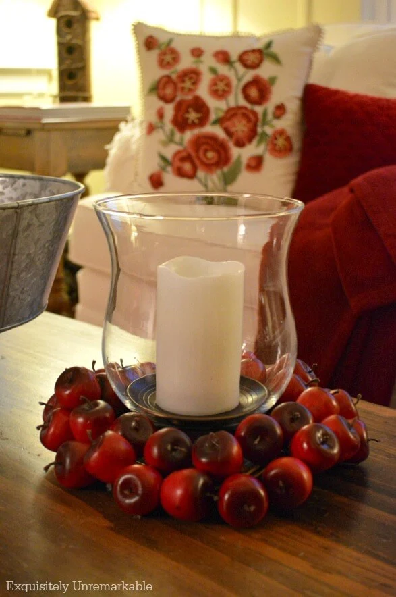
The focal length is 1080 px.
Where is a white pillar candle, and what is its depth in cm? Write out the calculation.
Pixel: (199, 335)
Edges: (196, 414), (200, 258)
Size in the image = √((200 − 196)² + (414 − 258)²) = 156 px
Actual size ≈ 14.9 cm
Distance = focal length × actual size ÷ size in the image = 1080 × 14.9 ÷ 156 = 103.2 cm
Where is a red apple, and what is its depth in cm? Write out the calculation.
Pixel: (316, 446)
Edges: (296, 431), (336, 462)
Size in the image = √((336 − 296)² + (462 − 431)²) = 51 px
Actual size ≈ 4.6 cm
Distance = focal length × actual size ÷ size in the image = 1080 × 4.6 ÷ 51 = 97.4 cm
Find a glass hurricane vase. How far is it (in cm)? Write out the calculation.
Pixel: (198, 304)
Edges: (196, 195), (200, 420)
Size in the image = √((200 − 196)² + (420 − 195)²) = 225 px
Actual size ≈ 22.0 cm
Distance = focal length × actual size ÷ size in the image = 1080 × 22.0 ÷ 225 = 105.6 cm
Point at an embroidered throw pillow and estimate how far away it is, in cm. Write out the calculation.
Pixel: (222, 109)
Edges: (140, 148), (309, 69)
Size in the image = √((309 − 140)² + (148 − 69)²) = 187 px
Actual size ≈ 44.0 cm
Distance = focal length × actual size ÷ size in the image = 1080 × 44.0 ÷ 187 = 254.1 cm
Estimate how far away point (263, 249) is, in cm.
105.3
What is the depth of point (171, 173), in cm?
261.1
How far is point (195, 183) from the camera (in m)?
2.580
